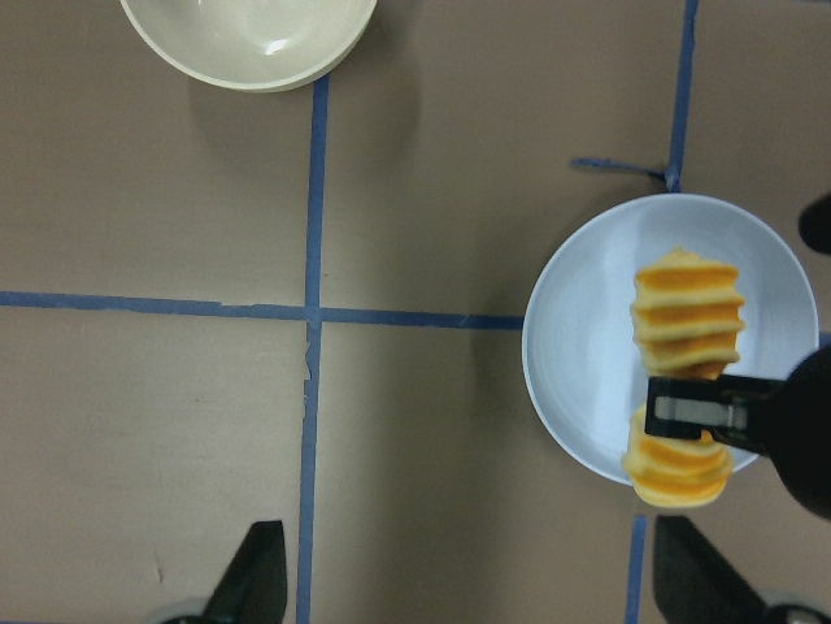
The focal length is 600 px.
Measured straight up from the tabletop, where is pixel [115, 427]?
0.0 cm.
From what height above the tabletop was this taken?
42.0 cm.
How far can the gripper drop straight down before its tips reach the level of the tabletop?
26.6 cm.
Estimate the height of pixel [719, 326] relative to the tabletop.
11.5 cm.
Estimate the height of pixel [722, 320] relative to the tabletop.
11.2 cm.
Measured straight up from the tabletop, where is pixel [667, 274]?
9.5 cm.
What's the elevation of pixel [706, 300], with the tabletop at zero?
10.8 cm.
